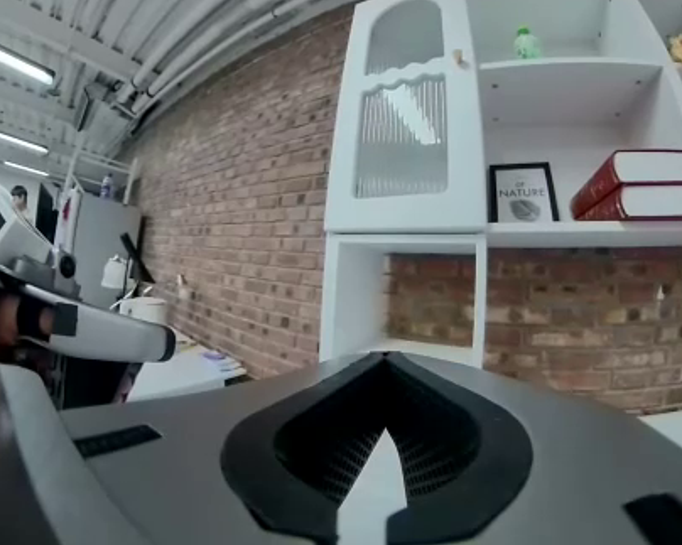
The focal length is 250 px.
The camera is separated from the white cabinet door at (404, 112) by 15.9 inches.
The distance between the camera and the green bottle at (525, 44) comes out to 12.8 inches.
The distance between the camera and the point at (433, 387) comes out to 3.3 inches.
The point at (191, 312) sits 53.8 inches from the camera.
